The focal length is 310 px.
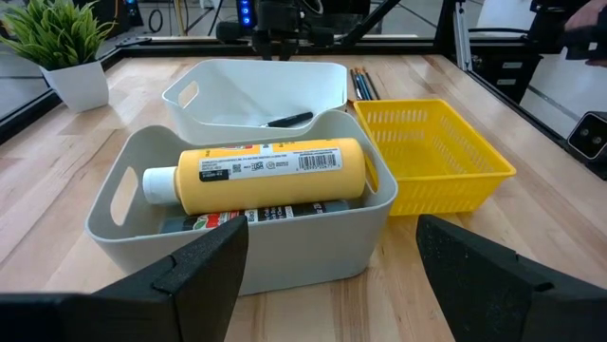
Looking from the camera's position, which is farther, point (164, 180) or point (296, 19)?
point (296, 19)

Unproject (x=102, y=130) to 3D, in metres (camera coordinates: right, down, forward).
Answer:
(-0.285, -0.061, 0.427)

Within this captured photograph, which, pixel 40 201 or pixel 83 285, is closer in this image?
pixel 83 285

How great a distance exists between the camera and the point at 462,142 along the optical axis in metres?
0.330

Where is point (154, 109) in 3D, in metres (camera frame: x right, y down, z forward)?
(-0.237, -0.101, 0.477)

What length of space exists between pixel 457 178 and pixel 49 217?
37.8cm

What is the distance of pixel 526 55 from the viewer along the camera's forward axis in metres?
0.718

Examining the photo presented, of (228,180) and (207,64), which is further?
(207,64)

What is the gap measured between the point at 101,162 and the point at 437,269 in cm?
39.7

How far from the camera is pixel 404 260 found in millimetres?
255

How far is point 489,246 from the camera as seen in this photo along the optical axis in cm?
7.9

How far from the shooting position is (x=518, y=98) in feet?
2.501

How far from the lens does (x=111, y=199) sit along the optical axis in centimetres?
20.3

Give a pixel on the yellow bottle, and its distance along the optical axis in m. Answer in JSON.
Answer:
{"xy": [270, 171], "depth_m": 0.223}

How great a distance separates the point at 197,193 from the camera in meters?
0.219

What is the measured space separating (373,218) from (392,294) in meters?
0.075

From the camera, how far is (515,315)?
63mm

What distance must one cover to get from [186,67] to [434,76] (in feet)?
1.646

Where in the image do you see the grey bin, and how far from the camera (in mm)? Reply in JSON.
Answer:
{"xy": [124, 223], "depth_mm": 213}
